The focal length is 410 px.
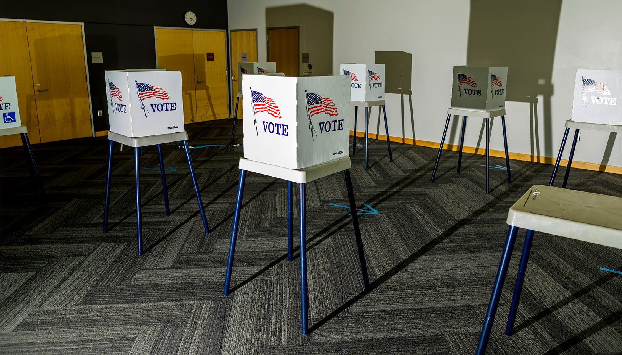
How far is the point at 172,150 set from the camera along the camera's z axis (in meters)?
5.73

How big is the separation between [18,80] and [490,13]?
6.46 meters

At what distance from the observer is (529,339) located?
6.05 ft

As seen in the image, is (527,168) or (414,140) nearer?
(527,168)

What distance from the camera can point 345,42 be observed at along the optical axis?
6781 millimetres

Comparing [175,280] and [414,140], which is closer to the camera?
[175,280]

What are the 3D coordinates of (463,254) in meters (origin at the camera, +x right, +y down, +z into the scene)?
(0.99, 0.50, 2.68)

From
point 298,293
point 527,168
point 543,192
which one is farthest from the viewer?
point 527,168

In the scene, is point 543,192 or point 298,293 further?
point 298,293

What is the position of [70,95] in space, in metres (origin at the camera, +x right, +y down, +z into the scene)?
(-3.73, -1.27, 6.42)

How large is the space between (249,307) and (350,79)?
1216 mm

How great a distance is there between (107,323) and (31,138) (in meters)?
5.30

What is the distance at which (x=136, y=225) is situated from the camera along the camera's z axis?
9.77 feet

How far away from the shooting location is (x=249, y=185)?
4.18 meters

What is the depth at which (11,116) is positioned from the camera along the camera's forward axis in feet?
10.9

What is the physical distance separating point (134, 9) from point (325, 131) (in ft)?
21.3

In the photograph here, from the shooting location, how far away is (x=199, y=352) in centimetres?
176

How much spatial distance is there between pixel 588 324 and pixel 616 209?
884 millimetres

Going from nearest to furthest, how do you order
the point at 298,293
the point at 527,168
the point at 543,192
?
1. the point at 543,192
2. the point at 298,293
3. the point at 527,168

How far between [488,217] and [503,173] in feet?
5.07

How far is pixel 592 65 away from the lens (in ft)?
15.1

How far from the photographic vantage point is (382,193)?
393cm

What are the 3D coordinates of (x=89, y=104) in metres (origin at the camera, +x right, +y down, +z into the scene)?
(-3.56, -1.18, 6.66)
